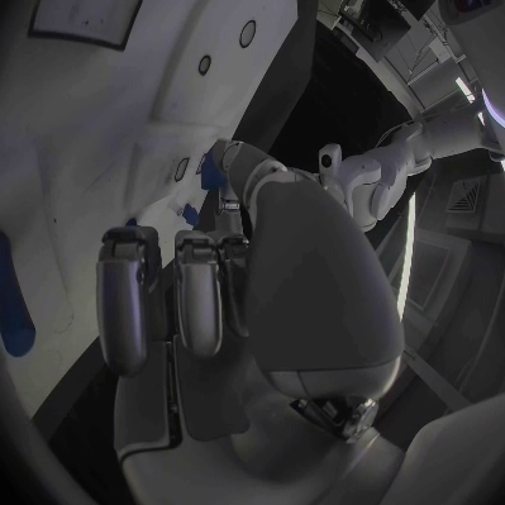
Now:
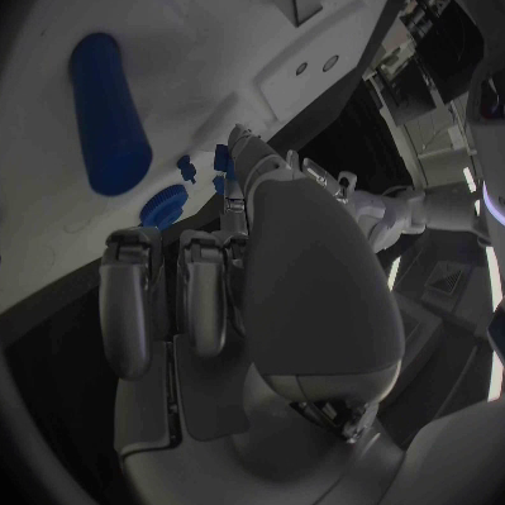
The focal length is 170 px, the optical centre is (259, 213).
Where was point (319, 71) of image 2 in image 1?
[238, 50]
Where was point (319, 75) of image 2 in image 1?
[241, 55]
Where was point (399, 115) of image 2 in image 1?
[377, 50]
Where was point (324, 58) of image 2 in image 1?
[236, 34]
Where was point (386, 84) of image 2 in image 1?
[355, 24]
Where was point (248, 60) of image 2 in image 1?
[123, 109]
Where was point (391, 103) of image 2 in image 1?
[365, 41]
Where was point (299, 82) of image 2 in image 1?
[217, 77]
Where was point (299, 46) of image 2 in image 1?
[182, 46]
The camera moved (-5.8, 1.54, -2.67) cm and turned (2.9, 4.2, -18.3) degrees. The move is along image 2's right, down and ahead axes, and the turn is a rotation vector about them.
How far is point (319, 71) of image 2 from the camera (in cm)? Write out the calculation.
Match in image 1: (238, 50)
Lens distortion: too large to triangulate
Depth ≈ 15.8 cm
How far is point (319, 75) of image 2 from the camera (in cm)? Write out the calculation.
Match in image 1: (241, 55)
Lens distortion: too large to triangulate
Depth ≈ 16.9 cm
